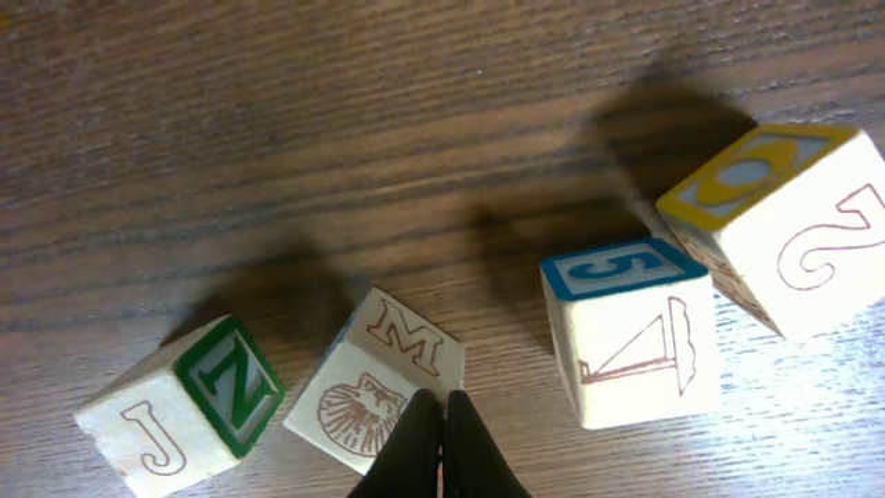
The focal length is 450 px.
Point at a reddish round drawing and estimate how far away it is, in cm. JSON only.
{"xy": [361, 408], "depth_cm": 9.8}
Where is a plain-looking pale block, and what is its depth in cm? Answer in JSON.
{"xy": [176, 419], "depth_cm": 10.2}
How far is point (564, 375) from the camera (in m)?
0.112
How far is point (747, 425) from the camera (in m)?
0.127
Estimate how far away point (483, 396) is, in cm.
12.9
